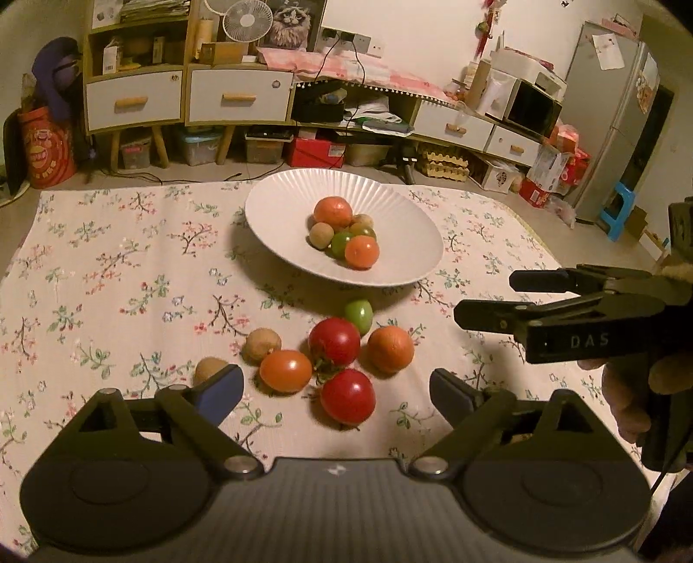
(1) Could you estimate how far the green fruit seen at [358, 315] is from the camera (centimetres)?
Solution: about 25.9 cm
(2) For my depth test, please say which of the floral tablecloth seen at [108, 282] and the white ribbed plate seen at [282, 208] is the farther object.
Solution: the white ribbed plate
(3) Which of the two, the orange tomato seen at [285, 370] or pixel [565, 121], is further from the camera?
Solution: pixel [565, 121]
(4) Give the depth of pixel [489, 60] relative to the camera. Use centimetres.
Solution: about 125.5 cm
(5) What is the distance between the camera and pixel [199, 245] (centimetres)?
Solution: about 30.3 cm
